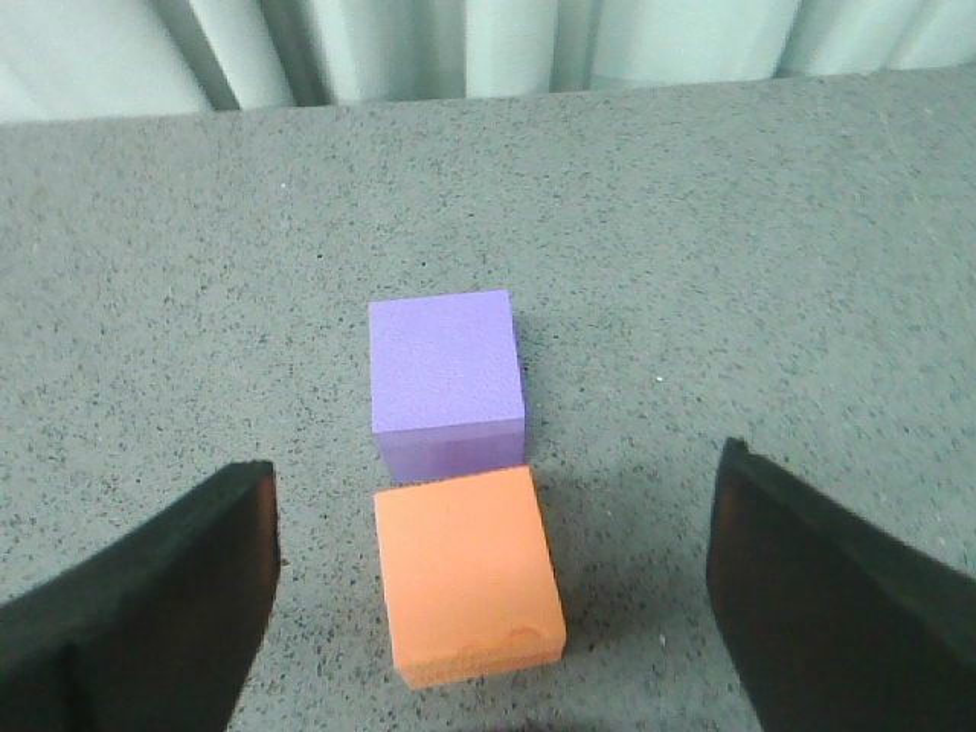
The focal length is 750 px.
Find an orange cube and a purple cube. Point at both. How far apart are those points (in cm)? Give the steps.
Orange cube: pixel (468, 583), depth ≈ 25.9 cm
Purple cube: pixel (449, 407), depth ≈ 29.2 cm
Difference in the image plane ≈ 5.8 cm
Depth difference = 29.2 − 25.9 = 3.3 cm
Straight-line distance = √(difference in the image plane² + depth difference²) = √(5.8² + 3.3²) = 6.7 cm
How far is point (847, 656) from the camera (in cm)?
7.8
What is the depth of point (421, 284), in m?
0.393
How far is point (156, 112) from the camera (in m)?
0.458
